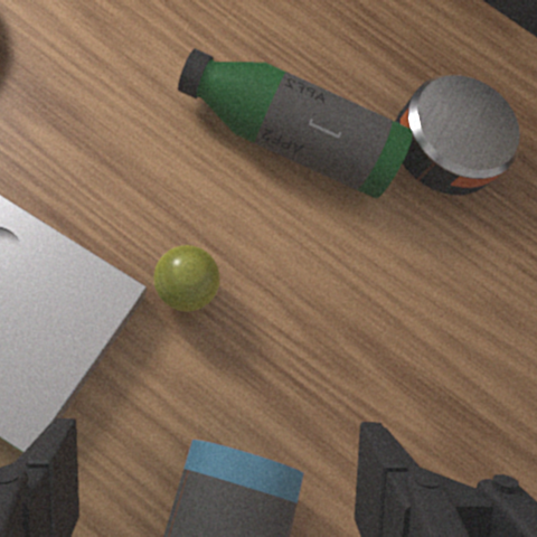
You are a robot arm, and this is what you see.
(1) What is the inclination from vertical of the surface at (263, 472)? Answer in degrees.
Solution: 83
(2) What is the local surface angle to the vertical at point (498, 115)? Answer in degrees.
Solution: 90
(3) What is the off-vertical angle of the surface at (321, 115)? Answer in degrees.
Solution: 73
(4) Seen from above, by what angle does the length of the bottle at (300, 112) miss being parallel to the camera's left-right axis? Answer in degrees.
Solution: 21
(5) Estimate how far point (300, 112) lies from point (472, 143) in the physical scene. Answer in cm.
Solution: 12.8
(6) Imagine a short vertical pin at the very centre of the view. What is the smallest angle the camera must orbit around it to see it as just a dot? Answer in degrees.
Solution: 23
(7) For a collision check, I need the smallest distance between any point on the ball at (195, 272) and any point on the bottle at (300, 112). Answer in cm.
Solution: 8.8
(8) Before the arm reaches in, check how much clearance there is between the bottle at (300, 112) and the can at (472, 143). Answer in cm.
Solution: 0.5
